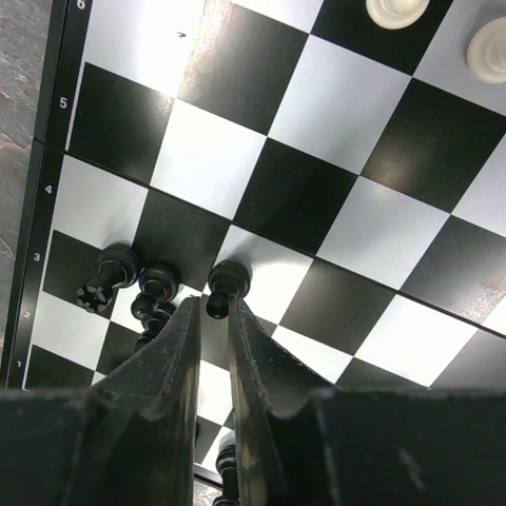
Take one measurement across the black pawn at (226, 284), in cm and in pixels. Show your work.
True size ≈ 2.0 cm
Edge pixels: (206, 306), (245, 265)
Size in the image = √((245 - 206)² + (306 - 265)²) = 57 px
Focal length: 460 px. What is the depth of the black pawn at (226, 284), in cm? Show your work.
Distance from the camera = focal length · true size / size in the image = 460 · 2.0 / 57 = 16.1 cm
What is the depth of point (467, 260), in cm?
15.0
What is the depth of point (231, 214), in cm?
15.9
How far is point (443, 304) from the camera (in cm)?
15.8
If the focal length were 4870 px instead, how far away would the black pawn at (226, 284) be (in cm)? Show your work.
Distance from the camera = focal length · true size / size in the image = 4870 · 2.0 / 57 = 170.9 cm
